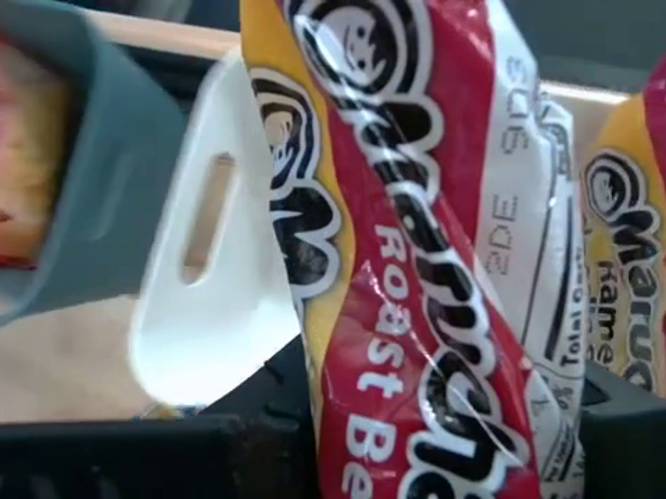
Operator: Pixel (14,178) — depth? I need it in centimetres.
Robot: 26
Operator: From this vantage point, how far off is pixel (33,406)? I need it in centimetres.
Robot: 29
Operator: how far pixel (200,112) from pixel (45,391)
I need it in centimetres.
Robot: 23
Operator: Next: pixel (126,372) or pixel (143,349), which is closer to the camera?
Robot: pixel (143,349)
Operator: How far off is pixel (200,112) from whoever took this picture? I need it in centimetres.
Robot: 17
